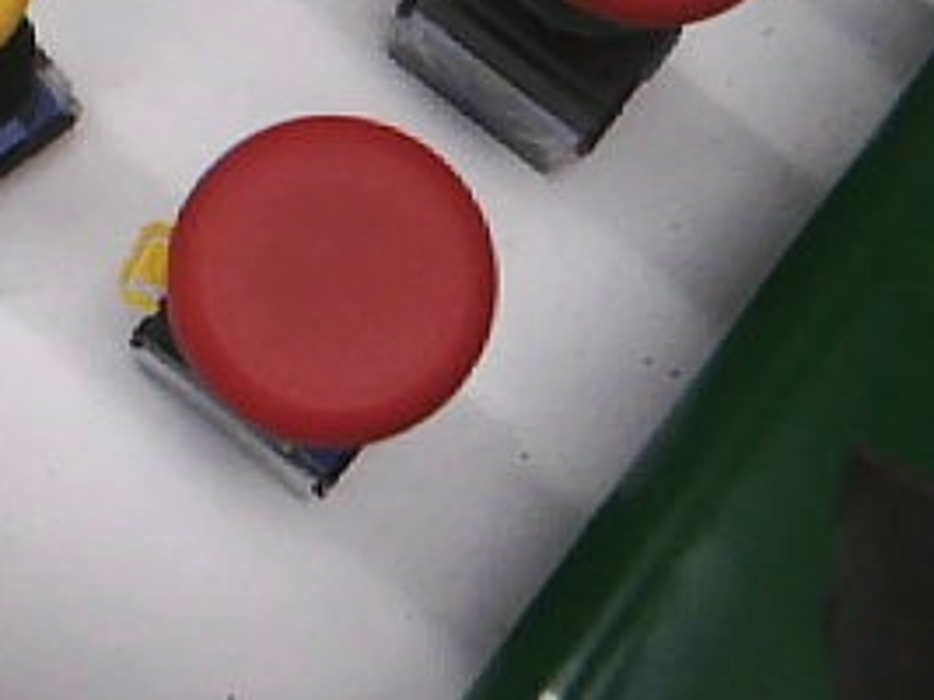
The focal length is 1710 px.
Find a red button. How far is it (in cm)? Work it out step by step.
Position in the image: (330, 246)
Edges: (216, 164), (449, 397)
Span in pixels = √((449 − 216)² + (397 − 164)²) = 330 px
Physical span ≈ 3.8 cm
Depth = focal length × physical span ÷ span in pixels = 1710 × 3.8 ÷ 330 = 19.7 cm
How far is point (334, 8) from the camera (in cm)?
28.1
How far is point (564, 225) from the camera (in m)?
0.276
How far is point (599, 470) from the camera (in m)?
0.267
